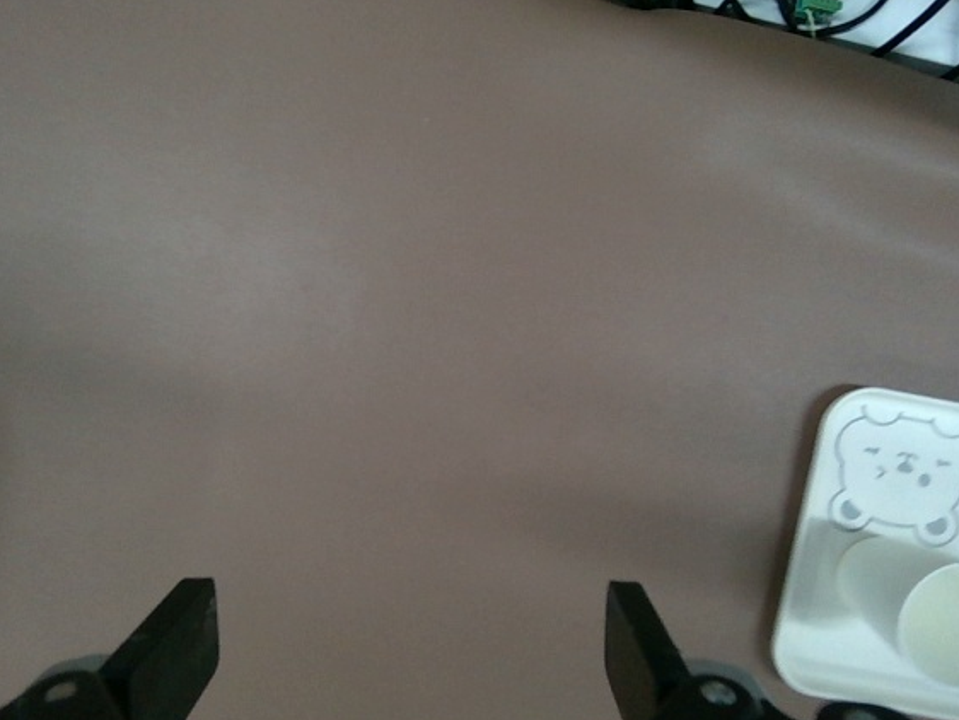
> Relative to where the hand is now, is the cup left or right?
right
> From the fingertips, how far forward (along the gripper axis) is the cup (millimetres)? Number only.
211
